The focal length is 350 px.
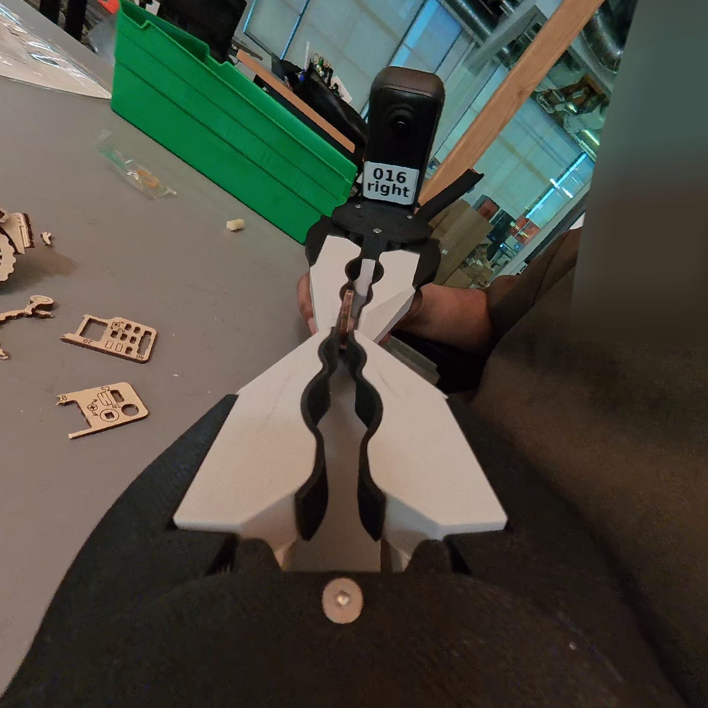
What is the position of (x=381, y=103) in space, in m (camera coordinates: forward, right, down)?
(0.216, 0.017, -0.151)

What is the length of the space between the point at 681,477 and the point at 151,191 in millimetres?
428

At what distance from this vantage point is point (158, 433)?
6.49 inches

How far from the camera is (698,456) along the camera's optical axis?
0.523ft

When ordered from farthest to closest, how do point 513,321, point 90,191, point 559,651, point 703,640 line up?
point 513,321 > point 90,191 > point 703,640 > point 559,651

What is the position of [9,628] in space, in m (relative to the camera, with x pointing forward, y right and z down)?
(0.096, -0.100, 0.080)

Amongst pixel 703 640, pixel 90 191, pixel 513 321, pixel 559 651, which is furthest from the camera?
pixel 513 321

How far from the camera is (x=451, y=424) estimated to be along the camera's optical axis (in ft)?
0.284

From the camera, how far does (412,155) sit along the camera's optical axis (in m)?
0.238

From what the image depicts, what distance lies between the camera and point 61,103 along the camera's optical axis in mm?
344

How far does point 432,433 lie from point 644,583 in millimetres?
147

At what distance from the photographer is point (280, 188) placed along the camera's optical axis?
43.1 centimetres

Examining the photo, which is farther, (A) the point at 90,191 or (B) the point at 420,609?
(A) the point at 90,191

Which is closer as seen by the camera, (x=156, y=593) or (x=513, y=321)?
(x=156, y=593)

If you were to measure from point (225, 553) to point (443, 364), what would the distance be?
419mm

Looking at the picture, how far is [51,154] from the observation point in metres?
0.274

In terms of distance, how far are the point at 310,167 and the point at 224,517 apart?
43.0 cm

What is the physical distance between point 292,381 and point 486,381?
259 millimetres

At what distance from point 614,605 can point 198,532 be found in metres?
0.069

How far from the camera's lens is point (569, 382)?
0.777ft

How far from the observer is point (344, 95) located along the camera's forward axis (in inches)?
86.92

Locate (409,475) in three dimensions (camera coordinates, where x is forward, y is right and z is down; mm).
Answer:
(73, 12, 26)

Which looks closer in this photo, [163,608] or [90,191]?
[163,608]
